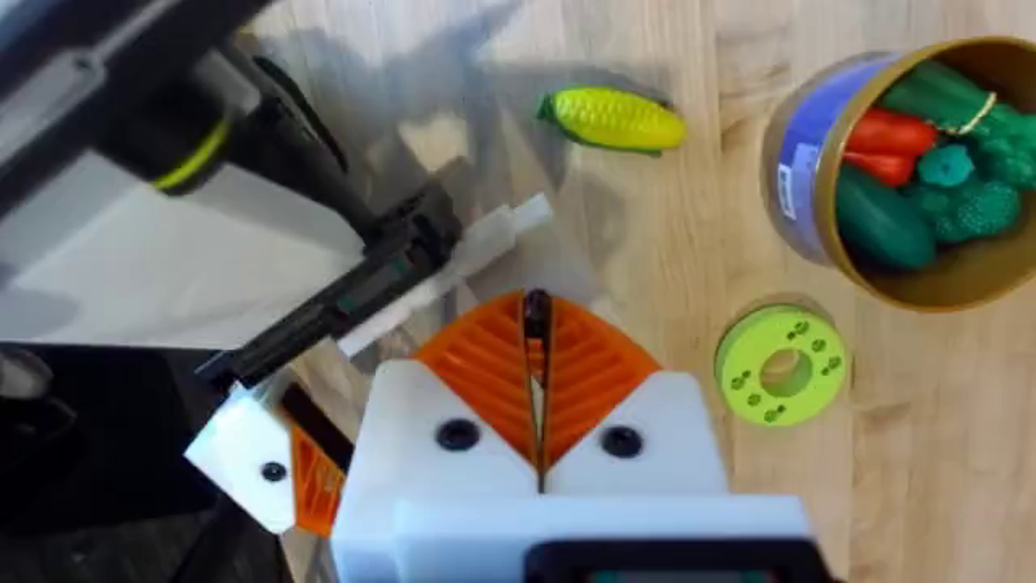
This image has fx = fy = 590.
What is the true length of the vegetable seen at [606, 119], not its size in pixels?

I'd say 8.8cm.

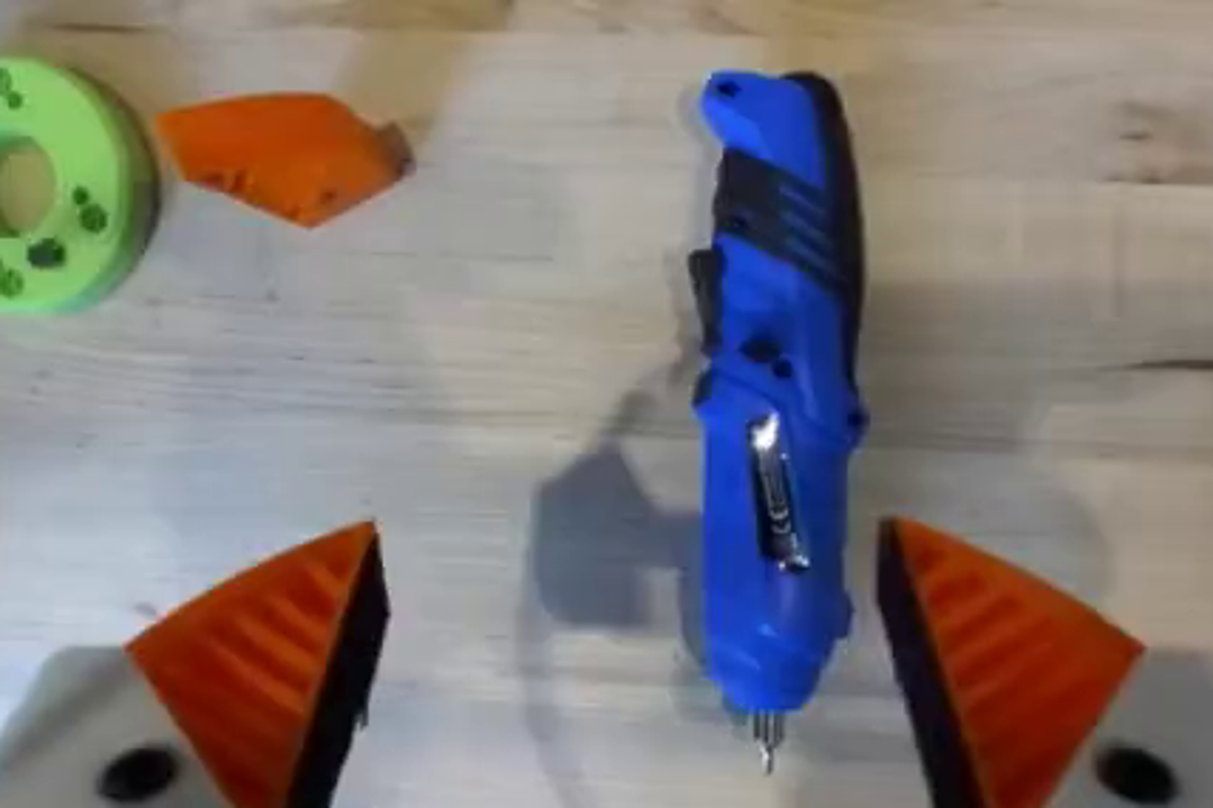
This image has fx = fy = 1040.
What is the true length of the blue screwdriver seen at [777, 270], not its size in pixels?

I'd say 22.1cm.

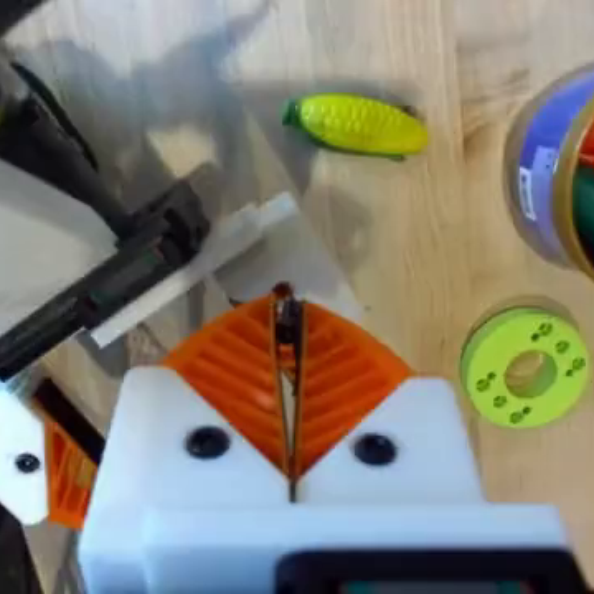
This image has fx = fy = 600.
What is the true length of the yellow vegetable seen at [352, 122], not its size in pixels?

I'd say 8.8cm.

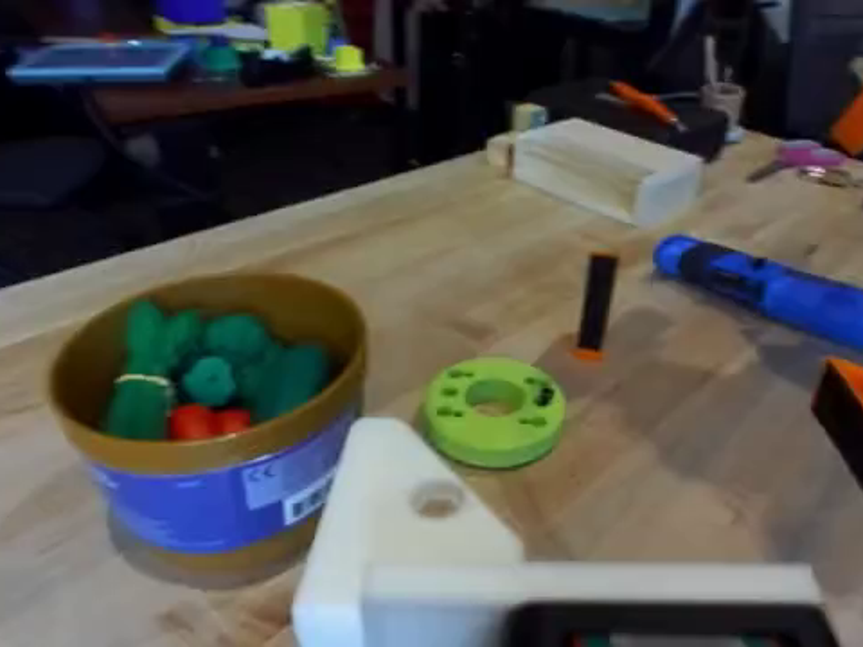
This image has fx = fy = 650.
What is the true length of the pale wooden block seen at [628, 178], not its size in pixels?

I'd say 21.4cm.

